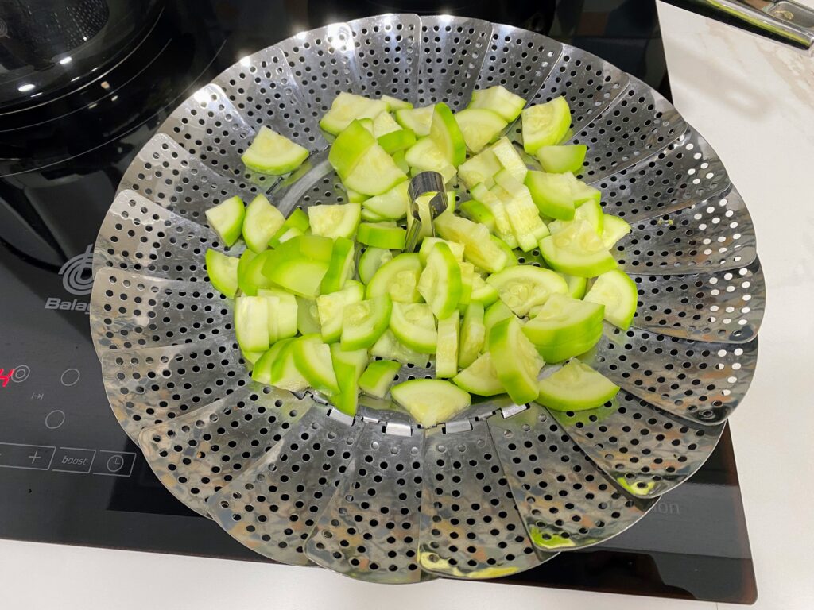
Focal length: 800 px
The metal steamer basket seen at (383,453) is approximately 10.2 inches in width.
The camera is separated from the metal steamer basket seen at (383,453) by 11.7 inches.
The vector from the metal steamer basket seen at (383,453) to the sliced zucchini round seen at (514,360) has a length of 2.4 inches.
